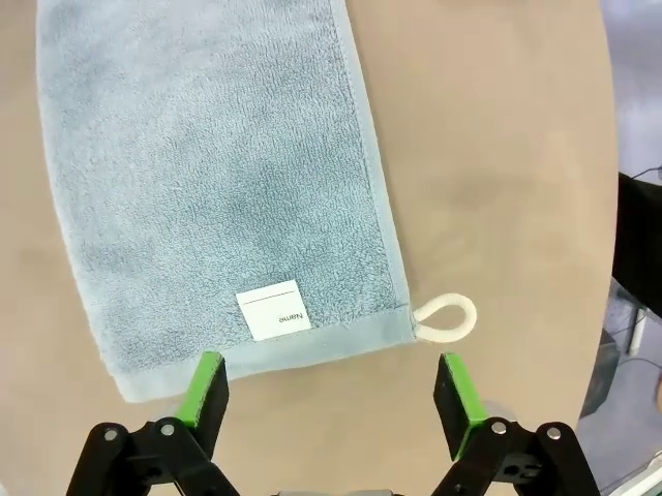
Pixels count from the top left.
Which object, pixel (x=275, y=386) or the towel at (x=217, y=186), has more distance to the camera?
pixel (x=275, y=386)
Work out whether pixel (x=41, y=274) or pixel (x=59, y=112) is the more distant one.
pixel (x=41, y=274)
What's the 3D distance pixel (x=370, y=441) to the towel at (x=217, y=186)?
187 mm
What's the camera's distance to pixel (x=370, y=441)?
230 mm
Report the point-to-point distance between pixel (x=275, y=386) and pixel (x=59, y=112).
203 mm
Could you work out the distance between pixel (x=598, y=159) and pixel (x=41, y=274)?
356 mm
